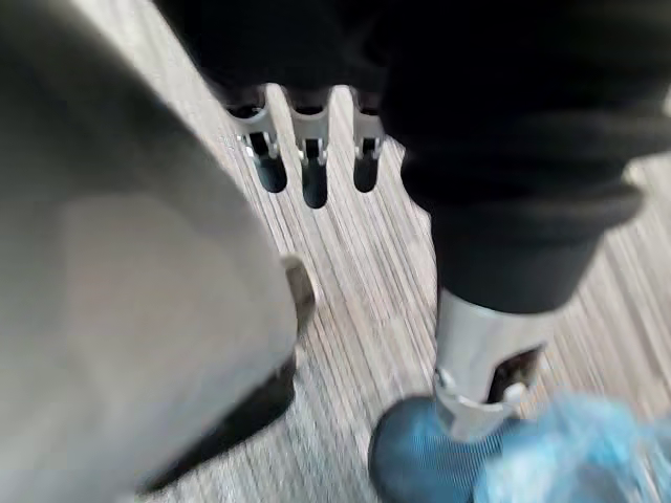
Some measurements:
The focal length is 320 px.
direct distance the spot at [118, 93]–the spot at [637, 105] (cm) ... 10.7
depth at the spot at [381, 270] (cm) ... 51.8
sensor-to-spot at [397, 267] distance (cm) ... 52.9
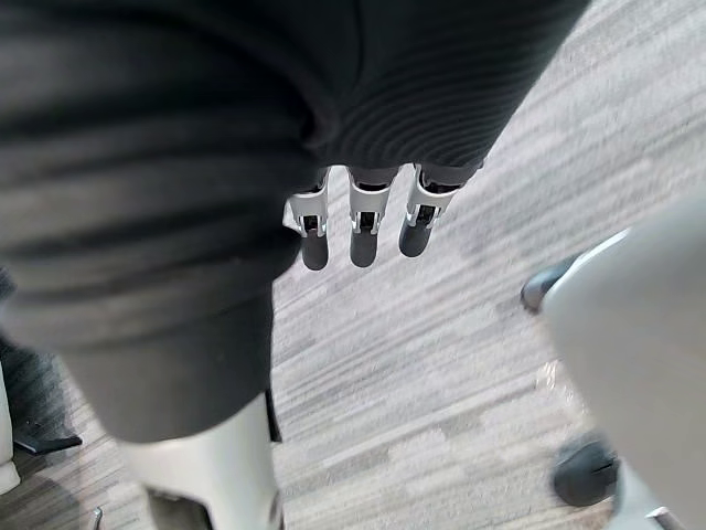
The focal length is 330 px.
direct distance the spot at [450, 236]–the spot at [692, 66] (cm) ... 39.0
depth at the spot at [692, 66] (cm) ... 44.0
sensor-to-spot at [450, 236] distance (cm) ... 56.4
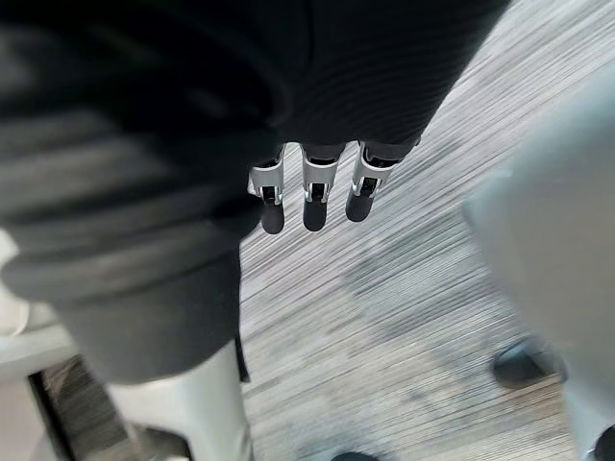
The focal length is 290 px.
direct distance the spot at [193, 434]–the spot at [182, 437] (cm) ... 0.3
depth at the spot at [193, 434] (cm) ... 6.5
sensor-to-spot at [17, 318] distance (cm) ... 50.4
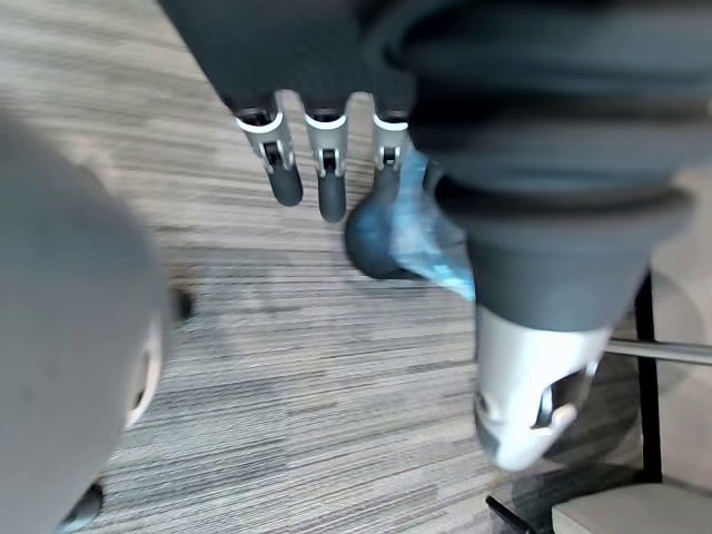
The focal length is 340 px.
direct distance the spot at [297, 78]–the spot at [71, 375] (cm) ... 14.5
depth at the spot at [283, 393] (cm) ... 60.3
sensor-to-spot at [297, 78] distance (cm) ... 6.3
